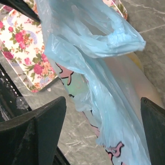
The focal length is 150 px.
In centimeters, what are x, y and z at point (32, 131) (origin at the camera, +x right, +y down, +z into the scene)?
(-2.8, 2.8, 9.1)

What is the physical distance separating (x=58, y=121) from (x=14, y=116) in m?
0.344

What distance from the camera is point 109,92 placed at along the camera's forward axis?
15.5 centimetres

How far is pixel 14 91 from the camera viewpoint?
0.425 m

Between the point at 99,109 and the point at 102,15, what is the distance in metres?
0.093

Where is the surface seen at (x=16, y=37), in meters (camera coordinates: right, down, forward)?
(-0.163, -0.112, 0.403)

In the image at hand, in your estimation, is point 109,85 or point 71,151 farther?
point 71,151

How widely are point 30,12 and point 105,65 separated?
8.6 centimetres

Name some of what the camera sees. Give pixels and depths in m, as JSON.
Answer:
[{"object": "bunched handles", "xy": [121, 42], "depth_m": 0.106}]

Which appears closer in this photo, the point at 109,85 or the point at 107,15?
the point at 107,15

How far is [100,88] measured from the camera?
15.4 centimetres

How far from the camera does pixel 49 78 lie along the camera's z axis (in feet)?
1.271

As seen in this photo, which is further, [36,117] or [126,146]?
[126,146]

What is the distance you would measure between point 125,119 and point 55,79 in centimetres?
26.0

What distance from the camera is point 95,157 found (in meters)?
0.377

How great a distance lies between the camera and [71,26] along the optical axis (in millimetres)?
152

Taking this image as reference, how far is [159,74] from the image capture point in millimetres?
308

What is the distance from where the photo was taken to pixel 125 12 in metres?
0.306
